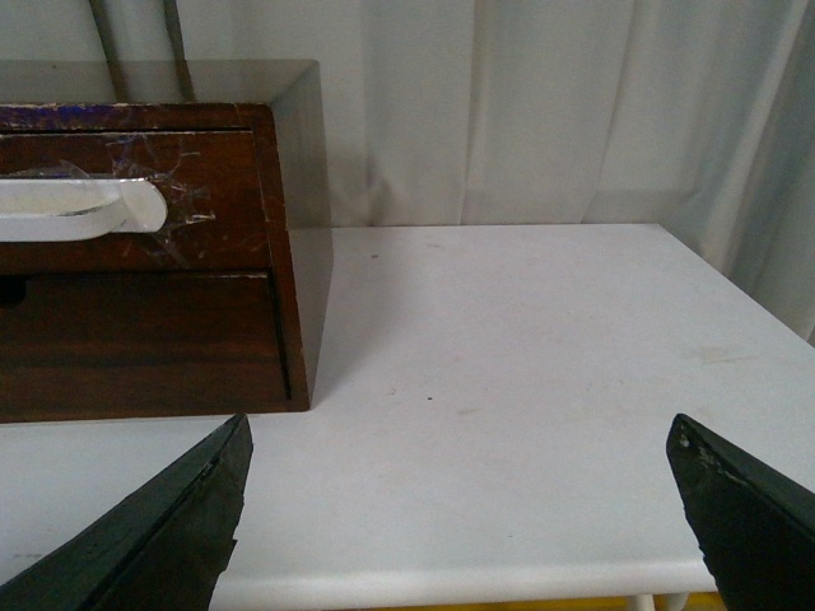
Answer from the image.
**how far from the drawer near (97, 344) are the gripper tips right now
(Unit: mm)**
approx. 305 mm

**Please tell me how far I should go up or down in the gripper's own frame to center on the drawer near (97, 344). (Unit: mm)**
down 111 mm

